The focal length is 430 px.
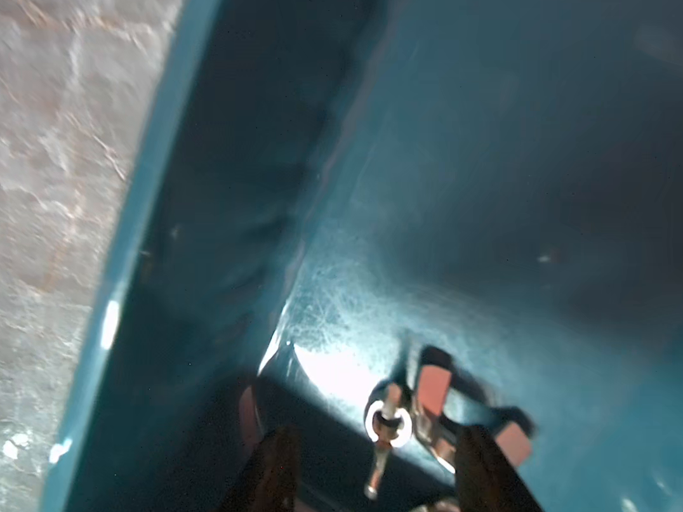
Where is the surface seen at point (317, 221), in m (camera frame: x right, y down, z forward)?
(-0.007, -0.010, 0.130)

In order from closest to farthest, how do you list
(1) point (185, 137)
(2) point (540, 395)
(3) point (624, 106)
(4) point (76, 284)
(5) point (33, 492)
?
(1) point (185, 137), (3) point (624, 106), (2) point (540, 395), (4) point (76, 284), (5) point (33, 492)

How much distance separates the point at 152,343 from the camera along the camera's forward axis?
3.79 inches

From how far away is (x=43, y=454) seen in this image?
0.635ft

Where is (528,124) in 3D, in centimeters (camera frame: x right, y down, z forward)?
(5.3, -3.5, 11.5)

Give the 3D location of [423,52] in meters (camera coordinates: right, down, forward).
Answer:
(0.023, -0.055, 0.116)

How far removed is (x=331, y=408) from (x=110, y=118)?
0.391 feet

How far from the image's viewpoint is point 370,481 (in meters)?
0.150

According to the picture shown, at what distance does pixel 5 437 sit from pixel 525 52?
9.53 inches

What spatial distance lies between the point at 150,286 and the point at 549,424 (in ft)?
0.394

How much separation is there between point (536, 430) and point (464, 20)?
117 mm

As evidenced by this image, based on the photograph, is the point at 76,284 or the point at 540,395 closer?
the point at 540,395

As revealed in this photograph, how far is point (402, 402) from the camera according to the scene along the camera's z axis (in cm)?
14.1

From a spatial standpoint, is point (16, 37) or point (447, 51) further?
point (16, 37)

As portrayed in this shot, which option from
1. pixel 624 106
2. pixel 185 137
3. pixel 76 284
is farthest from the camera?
pixel 76 284

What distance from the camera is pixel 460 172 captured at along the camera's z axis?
12.2 centimetres

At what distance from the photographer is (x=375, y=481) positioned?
149mm

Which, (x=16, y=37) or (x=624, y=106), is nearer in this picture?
(x=624, y=106)

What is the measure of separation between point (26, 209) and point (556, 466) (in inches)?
7.99

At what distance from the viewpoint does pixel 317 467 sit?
0.507 ft

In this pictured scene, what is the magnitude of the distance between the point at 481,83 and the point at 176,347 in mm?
102

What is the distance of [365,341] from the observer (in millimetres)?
139

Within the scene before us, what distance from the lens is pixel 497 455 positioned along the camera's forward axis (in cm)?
8.4
